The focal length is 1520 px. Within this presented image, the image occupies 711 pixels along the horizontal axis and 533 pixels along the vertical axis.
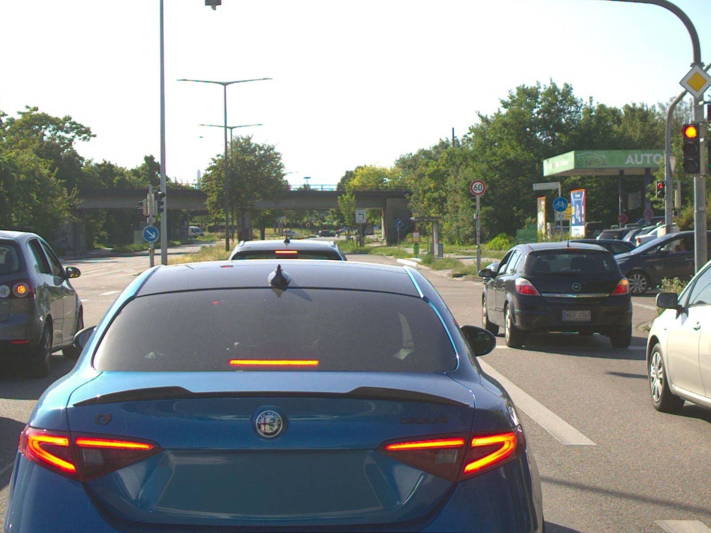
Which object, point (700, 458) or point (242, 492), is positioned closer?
point (242, 492)

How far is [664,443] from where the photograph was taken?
38.0 feet

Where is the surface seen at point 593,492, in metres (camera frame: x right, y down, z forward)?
(1.44, 1.36, 9.26)

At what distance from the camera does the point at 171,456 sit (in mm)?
4564

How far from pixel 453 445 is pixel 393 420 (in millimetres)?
215

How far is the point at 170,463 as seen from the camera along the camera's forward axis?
4577 mm

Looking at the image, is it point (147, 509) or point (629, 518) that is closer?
point (147, 509)

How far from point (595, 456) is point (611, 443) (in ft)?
2.86

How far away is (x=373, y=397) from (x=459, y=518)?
45 cm

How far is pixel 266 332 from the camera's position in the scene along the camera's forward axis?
4674 millimetres

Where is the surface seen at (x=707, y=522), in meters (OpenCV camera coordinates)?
(1.92, 1.39, 8.34)

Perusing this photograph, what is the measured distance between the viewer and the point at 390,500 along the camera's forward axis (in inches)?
183

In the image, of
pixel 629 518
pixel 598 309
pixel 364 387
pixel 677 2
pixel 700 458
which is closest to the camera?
pixel 364 387

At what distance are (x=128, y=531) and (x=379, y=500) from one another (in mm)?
767

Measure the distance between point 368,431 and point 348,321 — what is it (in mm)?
667

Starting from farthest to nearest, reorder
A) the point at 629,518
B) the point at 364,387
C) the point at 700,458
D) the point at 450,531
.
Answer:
the point at 700,458 > the point at 629,518 > the point at 364,387 > the point at 450,531

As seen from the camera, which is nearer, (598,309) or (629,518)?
(629,518)

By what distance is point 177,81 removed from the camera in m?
61.3

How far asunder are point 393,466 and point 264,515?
1.39 ft

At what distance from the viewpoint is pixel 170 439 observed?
4.60 m

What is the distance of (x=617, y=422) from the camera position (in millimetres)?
12864

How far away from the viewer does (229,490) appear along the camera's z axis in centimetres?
460

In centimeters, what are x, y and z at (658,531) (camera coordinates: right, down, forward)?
(160, 139, 805)
